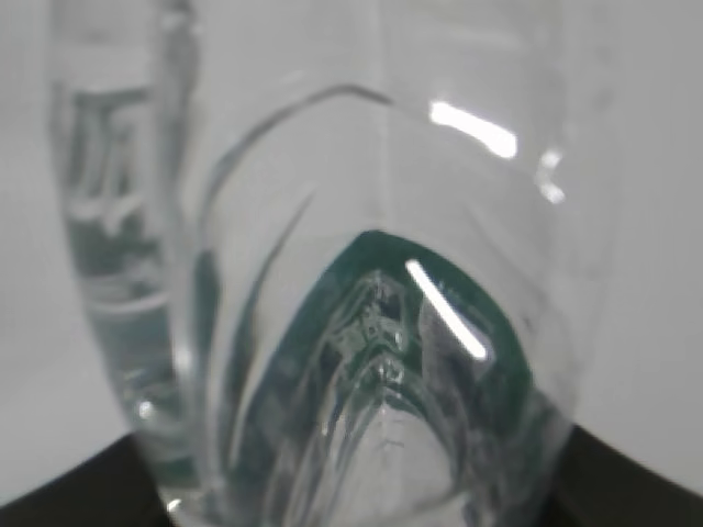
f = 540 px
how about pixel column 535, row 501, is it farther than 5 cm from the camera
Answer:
Yes
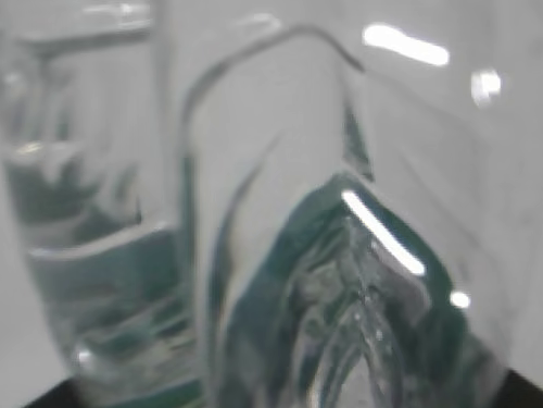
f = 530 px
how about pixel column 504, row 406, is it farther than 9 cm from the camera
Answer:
No
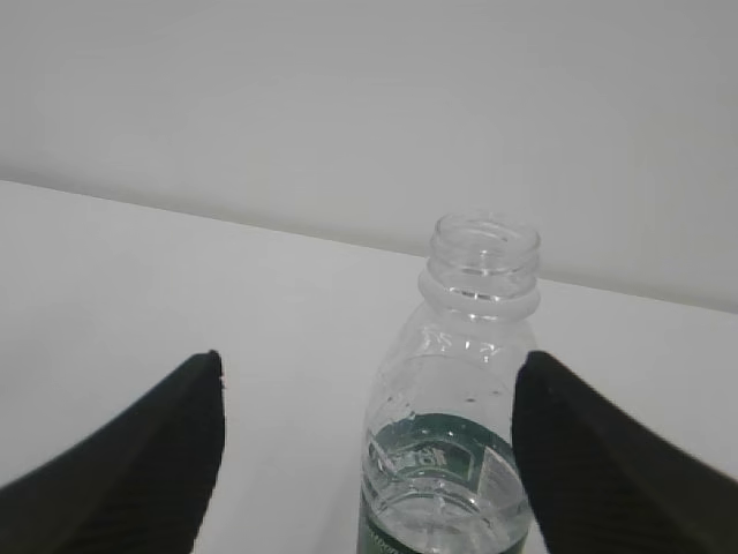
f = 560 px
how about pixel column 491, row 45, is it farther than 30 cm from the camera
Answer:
Yes
